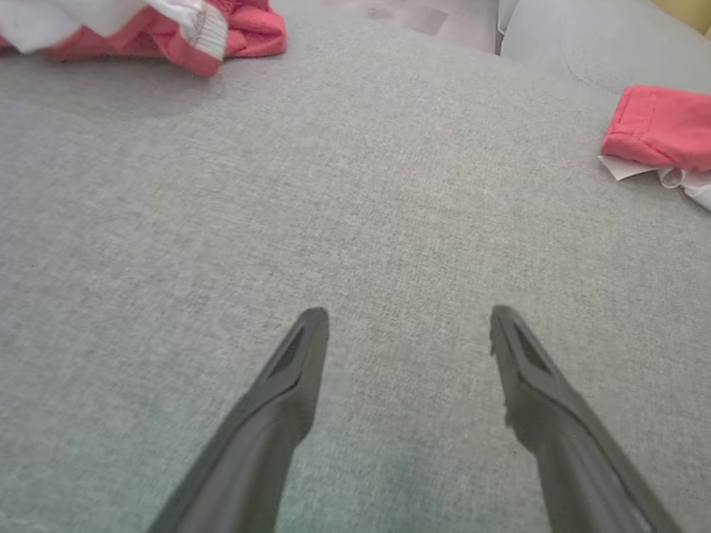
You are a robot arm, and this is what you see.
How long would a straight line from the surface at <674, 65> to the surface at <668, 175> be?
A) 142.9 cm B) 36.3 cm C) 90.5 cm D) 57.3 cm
D)
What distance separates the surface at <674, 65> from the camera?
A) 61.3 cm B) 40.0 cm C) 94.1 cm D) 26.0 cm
A)
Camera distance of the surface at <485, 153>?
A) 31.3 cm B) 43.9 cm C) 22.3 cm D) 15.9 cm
C)
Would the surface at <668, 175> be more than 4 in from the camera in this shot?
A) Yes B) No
A)
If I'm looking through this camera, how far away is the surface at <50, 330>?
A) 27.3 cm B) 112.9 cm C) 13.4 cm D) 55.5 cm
C)
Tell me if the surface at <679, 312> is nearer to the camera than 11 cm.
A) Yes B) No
B)
